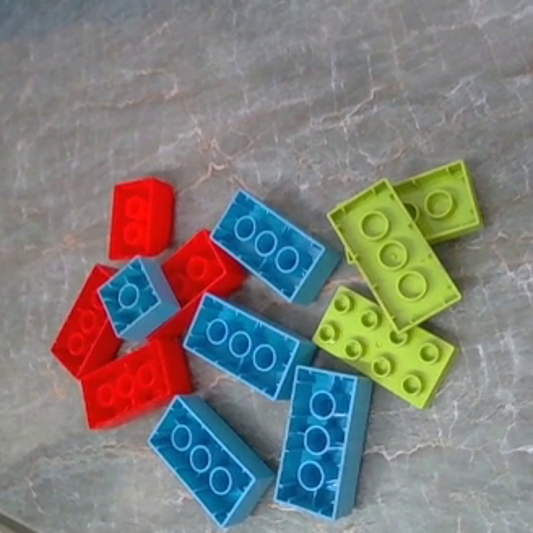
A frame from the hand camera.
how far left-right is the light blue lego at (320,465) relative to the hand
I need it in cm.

2.7 centimetres right

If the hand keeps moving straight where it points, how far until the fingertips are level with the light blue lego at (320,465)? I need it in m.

0.148 metres

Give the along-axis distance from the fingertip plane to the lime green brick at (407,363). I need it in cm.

16.9 centimetres

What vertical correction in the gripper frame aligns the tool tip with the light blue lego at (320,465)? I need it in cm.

13.4 centimetres down

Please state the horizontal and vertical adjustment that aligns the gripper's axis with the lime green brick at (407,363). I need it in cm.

6.6 centimetres right, then 9.2 centimetres down

